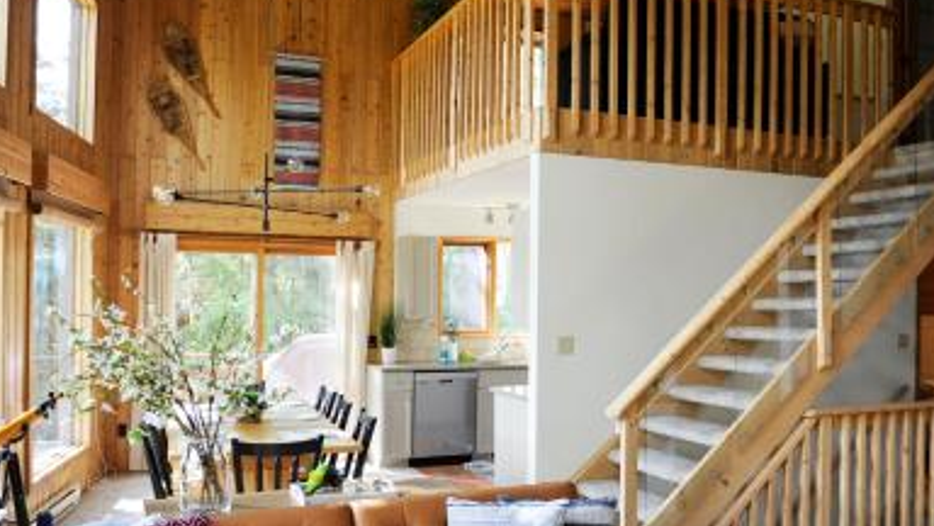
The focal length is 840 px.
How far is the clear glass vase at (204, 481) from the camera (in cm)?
325.8
